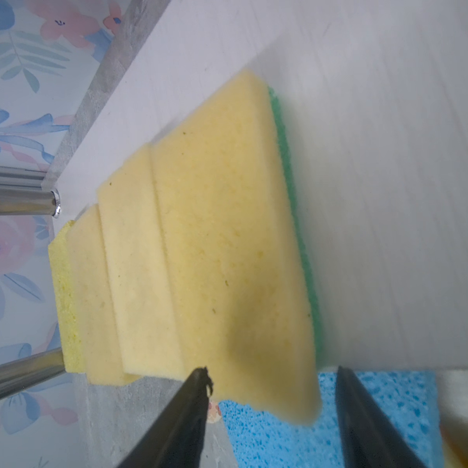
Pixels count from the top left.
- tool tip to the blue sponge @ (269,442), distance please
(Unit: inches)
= 5.2
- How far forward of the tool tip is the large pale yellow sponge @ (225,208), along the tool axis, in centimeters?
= 3.4
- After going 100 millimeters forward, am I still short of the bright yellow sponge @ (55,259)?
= yes
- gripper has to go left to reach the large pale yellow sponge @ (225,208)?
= yes
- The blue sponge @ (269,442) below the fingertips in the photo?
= yes
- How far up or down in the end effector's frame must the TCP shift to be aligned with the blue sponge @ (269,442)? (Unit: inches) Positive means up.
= -4.9
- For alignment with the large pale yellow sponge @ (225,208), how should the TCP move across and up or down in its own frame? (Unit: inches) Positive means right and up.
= (-0.7, 2.0)
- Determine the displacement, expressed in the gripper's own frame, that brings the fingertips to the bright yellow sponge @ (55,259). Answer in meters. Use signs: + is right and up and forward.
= (-0.207, -0.047, 0.158)
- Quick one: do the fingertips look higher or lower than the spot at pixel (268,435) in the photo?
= higher
